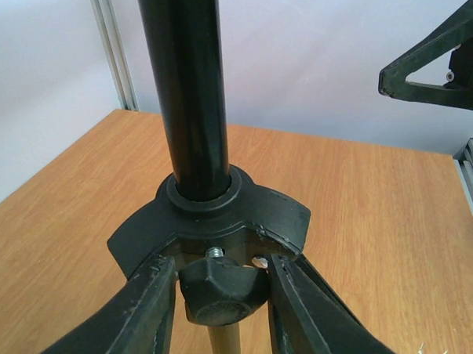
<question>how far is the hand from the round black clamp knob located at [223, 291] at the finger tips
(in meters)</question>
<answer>0.012 m in a straight line.</answer>
